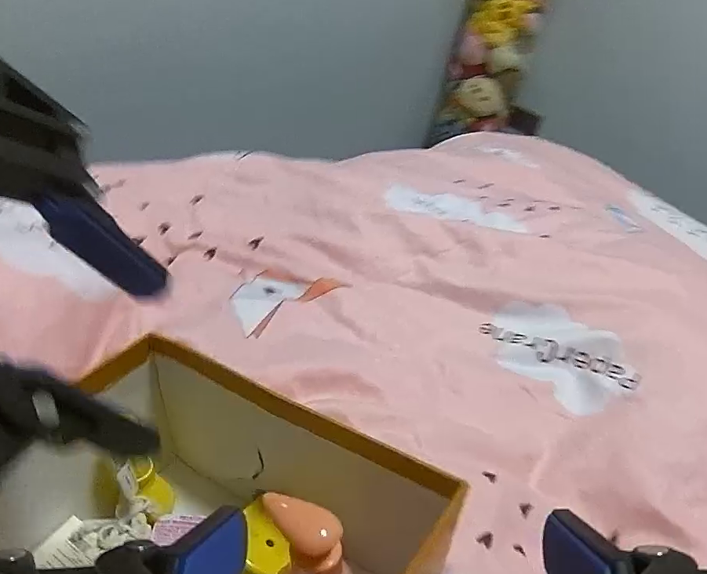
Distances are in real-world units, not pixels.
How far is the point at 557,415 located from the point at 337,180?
41.6 centimetres

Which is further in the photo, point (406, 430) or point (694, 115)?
point (694, 115)

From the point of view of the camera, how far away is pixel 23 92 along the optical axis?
16.9cm

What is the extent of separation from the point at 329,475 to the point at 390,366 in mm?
191

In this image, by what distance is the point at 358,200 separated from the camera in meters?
0.72

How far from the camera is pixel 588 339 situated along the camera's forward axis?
547 millimetres

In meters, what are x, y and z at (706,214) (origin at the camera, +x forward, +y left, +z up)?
(1.687, -1.133, 0.275)

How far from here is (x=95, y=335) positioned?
42.0 cm

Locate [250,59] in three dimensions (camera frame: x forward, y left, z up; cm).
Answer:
(148.4, 27.5, 60.9)

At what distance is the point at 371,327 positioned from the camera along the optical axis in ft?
1.77

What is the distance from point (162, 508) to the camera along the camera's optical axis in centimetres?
33.5

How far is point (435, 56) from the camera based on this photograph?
1998 millimetres

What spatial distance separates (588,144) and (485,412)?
1704mm

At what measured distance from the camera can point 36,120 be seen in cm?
16.8

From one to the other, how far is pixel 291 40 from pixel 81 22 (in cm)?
61.1

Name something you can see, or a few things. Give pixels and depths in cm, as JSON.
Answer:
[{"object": "small yellow bottle", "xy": [144, 489], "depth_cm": 33.3}, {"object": "yellow tape measure", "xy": [266, 550], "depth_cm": 30.8}, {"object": "pink cloud-print bedspread", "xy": [603, 360], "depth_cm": 52.8}, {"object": "open cardboard box", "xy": [329, 426], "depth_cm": 29.5}]

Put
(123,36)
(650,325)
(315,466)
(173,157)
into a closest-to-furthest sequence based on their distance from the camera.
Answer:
1. (315,466)
2. (650,325)
3. (123,36)
4. (173,157)

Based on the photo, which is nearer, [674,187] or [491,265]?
[491,265]
